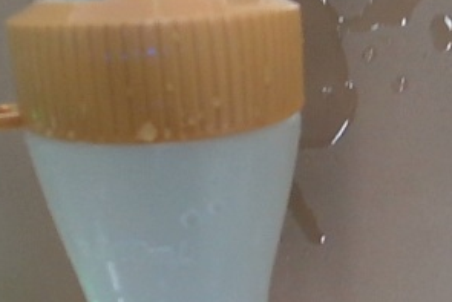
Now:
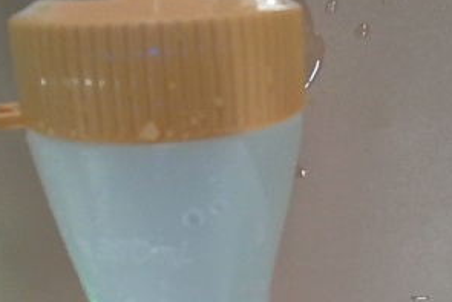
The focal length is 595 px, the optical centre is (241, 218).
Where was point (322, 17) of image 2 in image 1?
[358, 65]
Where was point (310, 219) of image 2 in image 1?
[324, 293]
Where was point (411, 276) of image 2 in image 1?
out of view
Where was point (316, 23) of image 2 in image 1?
[351, 71]
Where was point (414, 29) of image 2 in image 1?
out of view
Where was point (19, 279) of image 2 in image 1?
out of view
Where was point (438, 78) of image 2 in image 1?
out of view
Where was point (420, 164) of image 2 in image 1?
out of view
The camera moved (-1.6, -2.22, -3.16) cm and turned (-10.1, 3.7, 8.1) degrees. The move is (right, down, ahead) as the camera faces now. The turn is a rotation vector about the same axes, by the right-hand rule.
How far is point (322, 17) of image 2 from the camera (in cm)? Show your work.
Same point in image 1: (358, 65)
Lens distortion: small
Without the rotation = (358, 65) rotated by (10.1, -3.7, -8.1) degrees = (293, -64)
Disparity in y = -64 - 17 = -81 px
Pixels from centre = -64 - 218 = -282 px
Depth = (focal length · move down - pixels from centre · move ahead) / disparity = (595 · (-2.22) - (-282) · (-3.16)) / (-81) = (-1320.9 - 891.12) / (-81) = -2212.02 / (-81) = 27.3 cm
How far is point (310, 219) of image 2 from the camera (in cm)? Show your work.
Same point in image 1: (324, 293)
Lens distortion: small
Without the rotation = (324, 293) rotated by (10.1, -3.7, -8.1) degrees = (287, 178)
Disparity in y = 178 - 219 = -41 px
Pixels from centre = 178 - 218 = -40 px
Depth = (focal length · move down - pixels from centre · move ahead) / disparity = (595 · (-2.22) - (-40) · (-3.16)) / (-41) = (-1320.9 - 126.4) / (-41) = -1447.3 / (-41) = 35.3 cm
